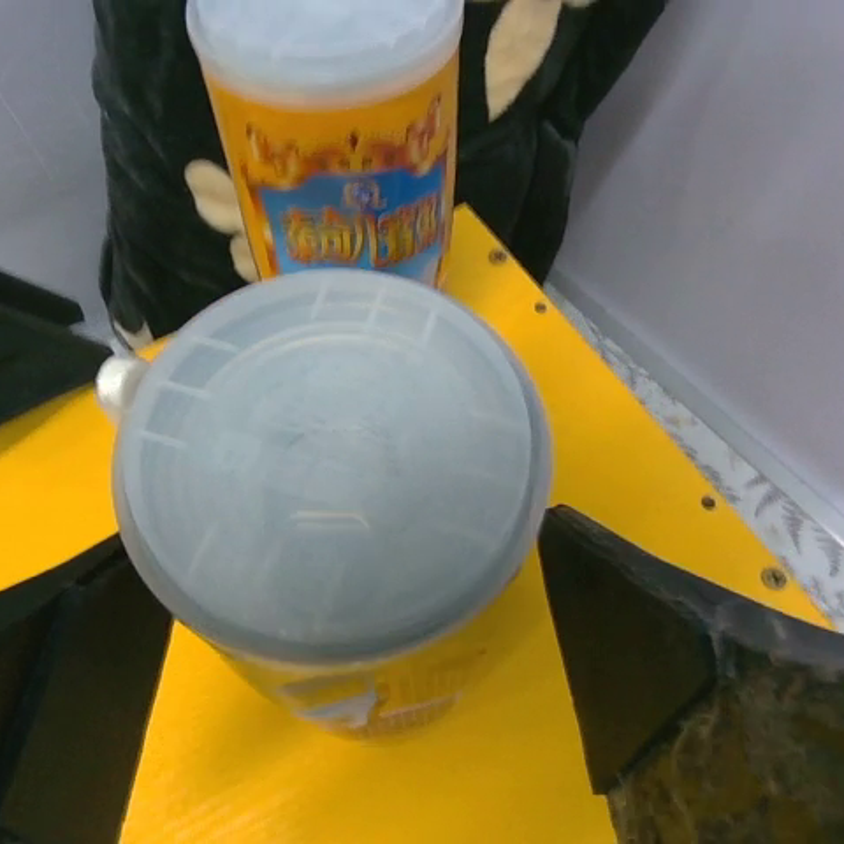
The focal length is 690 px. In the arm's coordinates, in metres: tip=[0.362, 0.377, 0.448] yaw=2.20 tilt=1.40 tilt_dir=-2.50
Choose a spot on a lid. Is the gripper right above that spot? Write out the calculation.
Lid: pixel (331, 452)
Where the gripper would land: (363, 515)
Offset right in the image ≈ -0.002 m
Offset up in the image ≈ -0.011 m (measured parallel to the ground, though from here the point appears above the landing spot)
Image right, in the arm's axes = (cos(yaw), sin(yaw)) = (cos(2.20), sin(2.20)) = (-0.589, 0.808)
Image up, in the arm's axes = (-sin(yaw), cos(yaw)) = (-0.808, -0.589)
Move = offset right × image right + offset up × image up = -0.002 × (-0.589, 0.808) + (-0.011) × (-0.808, -0.589) = (0.010, 0.005) m
Goal = tip + move = (0.362, 0.377) + (0.010, 0.005) = (0.372, 0.382) m
Length of the move = √(0.010² + 0.005²) = 0.011 m
Lined up (within 0.02 m)? 0.011 < 0.02, so yes
